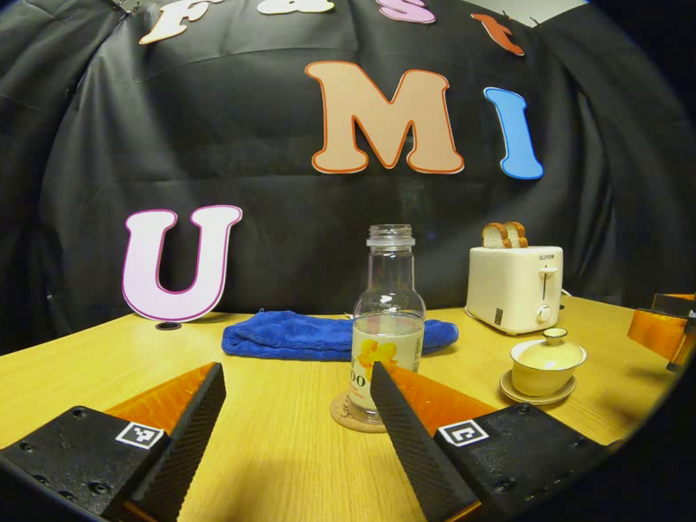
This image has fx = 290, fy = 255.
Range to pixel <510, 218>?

approximately 682 millimetres

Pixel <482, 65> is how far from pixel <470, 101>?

approximately 215 millimetres

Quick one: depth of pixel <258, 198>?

approximately 602 millimetres

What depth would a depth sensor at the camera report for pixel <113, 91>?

approximately 479 millimetres

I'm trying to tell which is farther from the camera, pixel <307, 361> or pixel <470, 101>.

pixel <470, 101>

